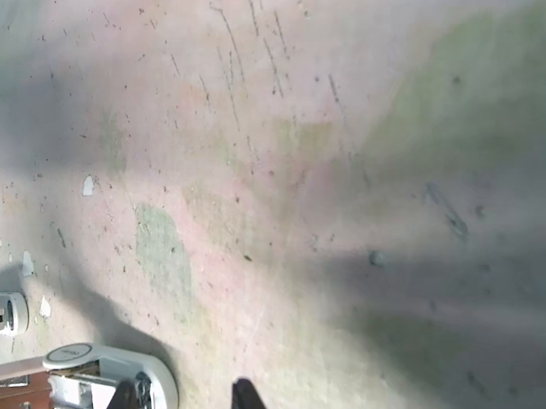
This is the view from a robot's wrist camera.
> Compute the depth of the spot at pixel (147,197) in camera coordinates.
16.0 cm
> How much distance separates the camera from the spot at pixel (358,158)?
11.1 cm
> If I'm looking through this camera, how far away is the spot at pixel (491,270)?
9.8 cm
